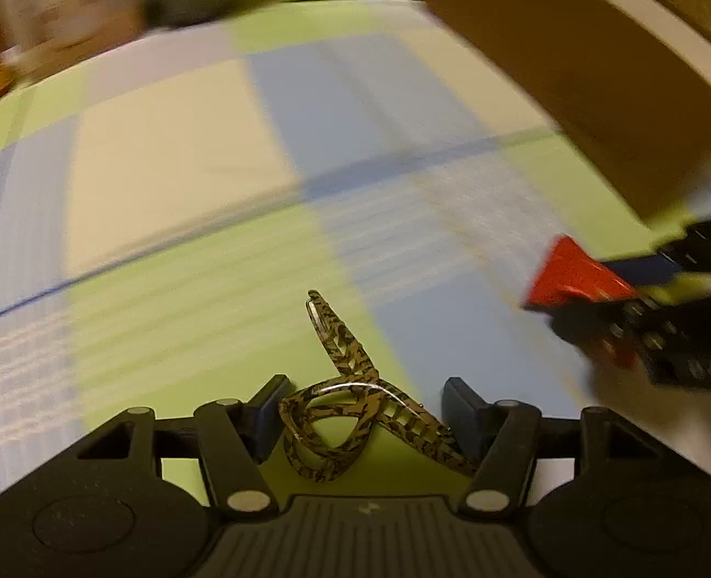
From the camera's viewpoint, the farther of the spot at pixel (513,104) and the spot at pixel (642,307) is the spot at pixel (513,104).
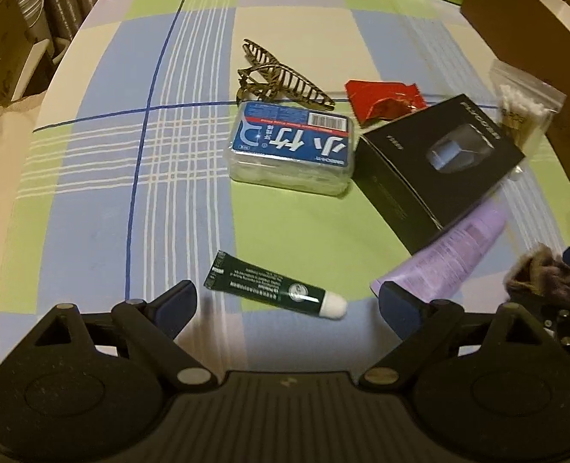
From the camera's viewpoint, the farther of the spot at pixel (326,222) and the spot at pixel (118,400) is the spot at pixel (326,222).
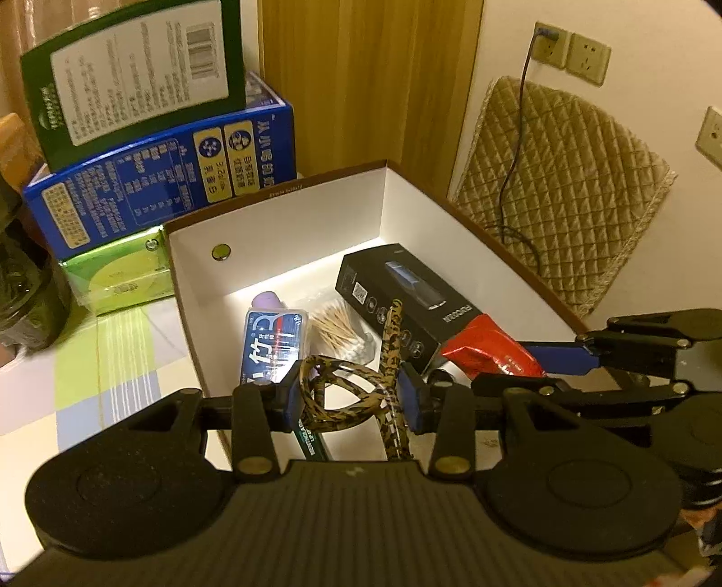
From the camera's viewpoint, the farther of the spot at pixel (516,160) and the spot at pixel (149,214) is the spot at pixel (516,160).
